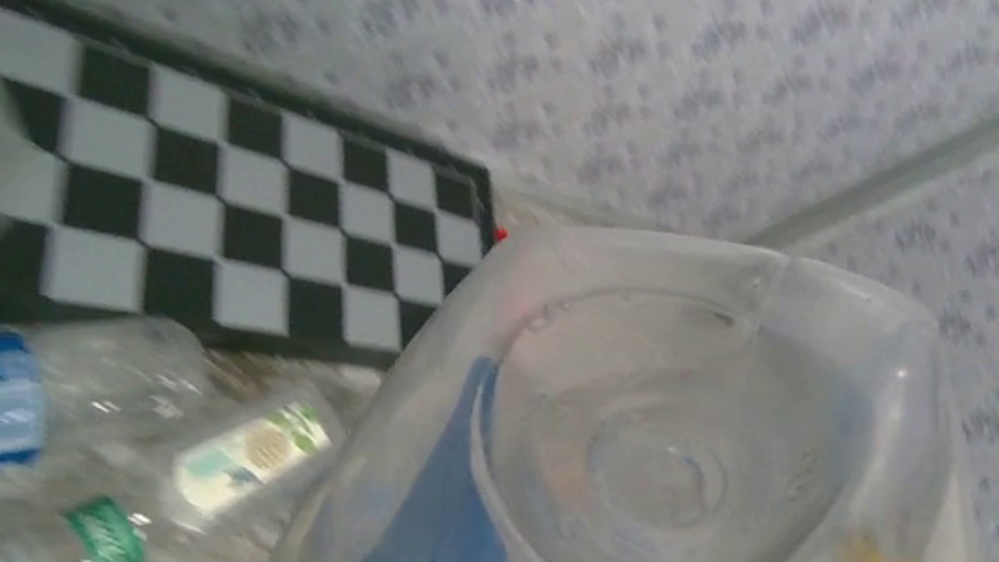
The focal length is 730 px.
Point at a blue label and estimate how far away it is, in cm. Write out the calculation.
Pixel: (17, 373)
Edges: (19, 334), (19, 462)
Span in pixels = 462 - 334 = 128 px
True span ≈ 5.7 cm
Depth = focal length × true span / span in pixels = 730 × 5.7 / 128 = 32.5 cm
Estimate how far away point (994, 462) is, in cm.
77.3
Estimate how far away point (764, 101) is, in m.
0.703
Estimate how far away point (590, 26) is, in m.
0.565
